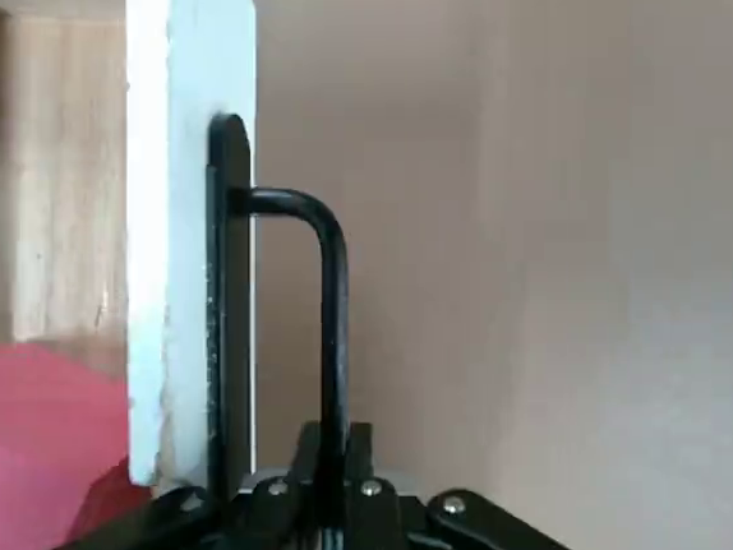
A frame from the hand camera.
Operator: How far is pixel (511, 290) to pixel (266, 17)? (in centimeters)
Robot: 21.8 centimetres
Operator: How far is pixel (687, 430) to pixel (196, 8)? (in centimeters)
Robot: 34.5 centimetres
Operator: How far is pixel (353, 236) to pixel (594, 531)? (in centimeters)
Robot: 23.8 centimetres
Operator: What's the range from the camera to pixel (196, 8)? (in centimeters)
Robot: 12.6 centimetres
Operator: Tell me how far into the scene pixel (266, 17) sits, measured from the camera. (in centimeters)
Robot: 29.3 centimetres
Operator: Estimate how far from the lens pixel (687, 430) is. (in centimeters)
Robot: 30.5 centimetres
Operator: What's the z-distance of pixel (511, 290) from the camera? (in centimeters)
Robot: 30.1 centimetres
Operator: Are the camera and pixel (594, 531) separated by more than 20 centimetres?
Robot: yes
